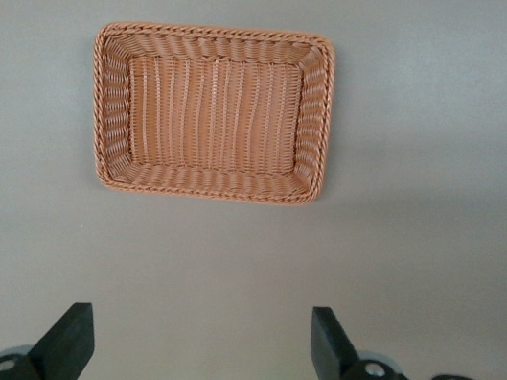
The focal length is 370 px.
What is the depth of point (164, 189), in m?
0.568
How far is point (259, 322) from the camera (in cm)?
66.7
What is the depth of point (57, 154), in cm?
62.7
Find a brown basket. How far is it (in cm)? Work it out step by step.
Pixel: (214, 112)
Opposite edges: (95, 105), (329, 120)
Apparent span = sqrt((329 - 95)^2 + (120 - 105)^2) = 234 px
True span ≈ 34.2 cm
Depth = focal length * true span / apparent span = 370 * 34.2 / 234 = 54.1 cm
